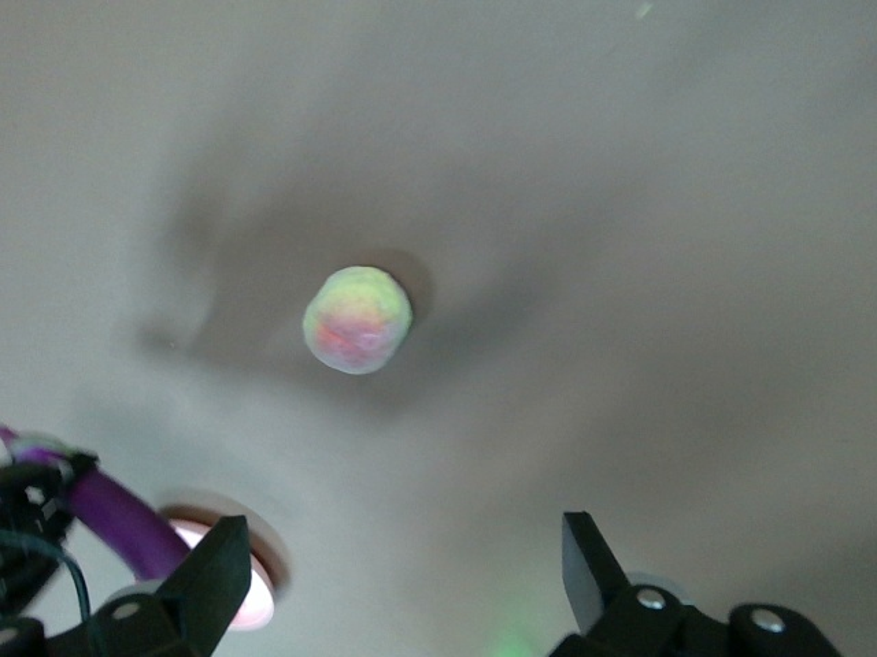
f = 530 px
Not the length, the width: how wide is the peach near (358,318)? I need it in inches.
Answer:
2.8 in
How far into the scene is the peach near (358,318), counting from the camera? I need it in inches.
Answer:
14.2 in
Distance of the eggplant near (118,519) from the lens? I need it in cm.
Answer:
39.6 cm
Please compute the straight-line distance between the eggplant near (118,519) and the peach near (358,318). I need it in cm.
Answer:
24.3 cm
